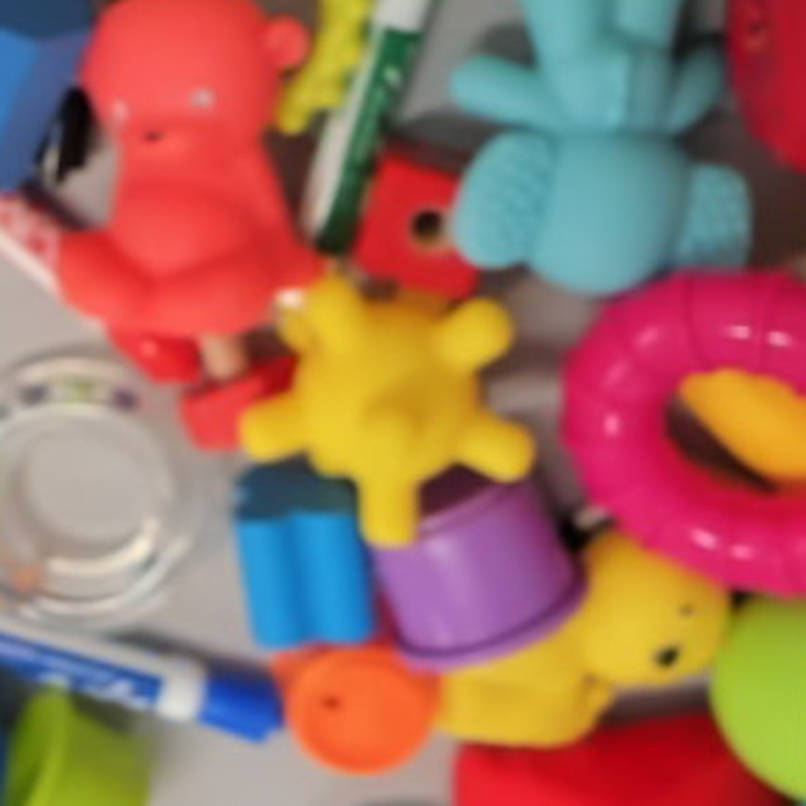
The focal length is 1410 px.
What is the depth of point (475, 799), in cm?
43.2
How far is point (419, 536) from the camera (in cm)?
37.3
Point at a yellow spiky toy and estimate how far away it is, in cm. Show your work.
Pixel: (383, 408)
Edge pixels: (276, 399), (532, 437)
Size in the image = √((532 − 276)² + (437 − 399)²) = 259 px
Actual size ≈ 6.8 cm
Depth = focal length × actual size ÷ size in the image = 1410 × 6.8 ÷ 259 = 37.0 cm
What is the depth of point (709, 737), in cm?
41.7
